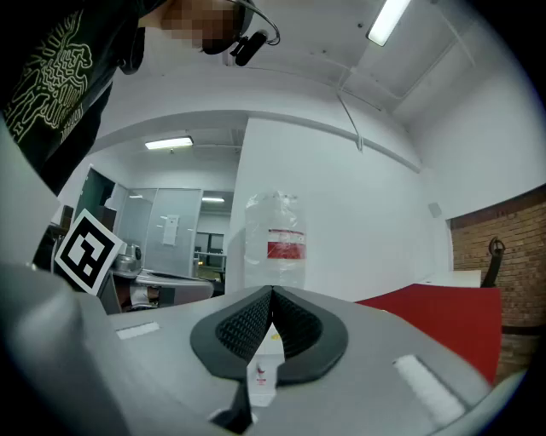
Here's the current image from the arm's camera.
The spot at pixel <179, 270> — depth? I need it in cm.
Looks like 231.8 centimetres.
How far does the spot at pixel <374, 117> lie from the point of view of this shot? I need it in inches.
Around 41.4 inches.
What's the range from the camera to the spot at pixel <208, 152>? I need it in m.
Maybe 2.724 metres.
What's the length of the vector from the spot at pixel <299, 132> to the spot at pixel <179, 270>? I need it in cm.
Estimated: 321.1 centimetres.
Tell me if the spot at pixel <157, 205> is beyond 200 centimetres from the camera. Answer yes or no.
Yes
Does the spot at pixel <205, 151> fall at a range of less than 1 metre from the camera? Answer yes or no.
No
